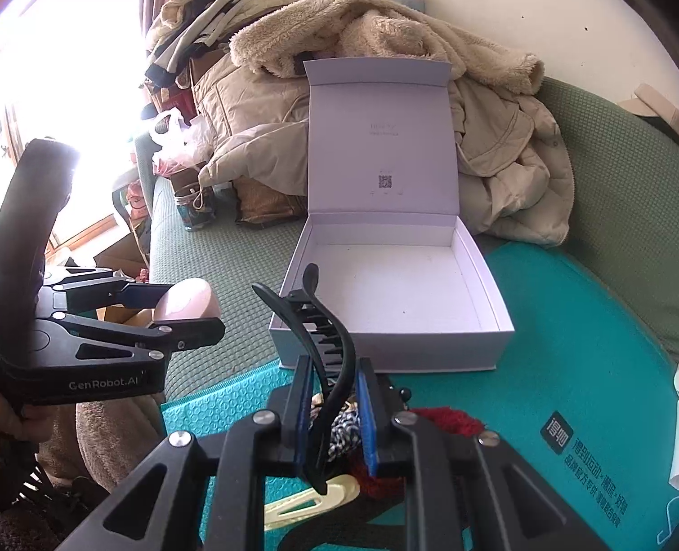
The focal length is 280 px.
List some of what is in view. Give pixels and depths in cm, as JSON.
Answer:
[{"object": "cream clip", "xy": [307, 506], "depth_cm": 15.1}]

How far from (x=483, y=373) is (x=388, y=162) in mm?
310

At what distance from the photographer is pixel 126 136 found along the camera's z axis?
3.760 ft

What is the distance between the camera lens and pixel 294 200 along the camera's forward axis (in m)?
0.485

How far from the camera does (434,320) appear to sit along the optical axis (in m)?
0.302

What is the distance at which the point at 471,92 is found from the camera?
410mm

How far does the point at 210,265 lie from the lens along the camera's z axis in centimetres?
41.4

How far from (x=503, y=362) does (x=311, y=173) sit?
1.187 ft

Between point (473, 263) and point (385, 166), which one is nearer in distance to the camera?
point (473, 263)

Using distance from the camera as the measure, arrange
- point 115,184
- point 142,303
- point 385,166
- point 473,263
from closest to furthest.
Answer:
point 142,303, point 473,263, point 385,166, point 115,184

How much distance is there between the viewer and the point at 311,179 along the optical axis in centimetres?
39.7

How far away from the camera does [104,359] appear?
78 millimetres

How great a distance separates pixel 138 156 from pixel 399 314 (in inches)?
47.23

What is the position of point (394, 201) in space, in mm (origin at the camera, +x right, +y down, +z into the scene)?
(80, -108, 389)

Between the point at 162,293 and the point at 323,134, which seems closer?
the point at 162,293

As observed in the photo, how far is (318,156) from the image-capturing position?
39.2cm

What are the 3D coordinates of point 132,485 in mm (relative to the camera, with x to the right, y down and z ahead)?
(-49, 49, 36)

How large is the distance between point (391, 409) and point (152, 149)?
1.268 m
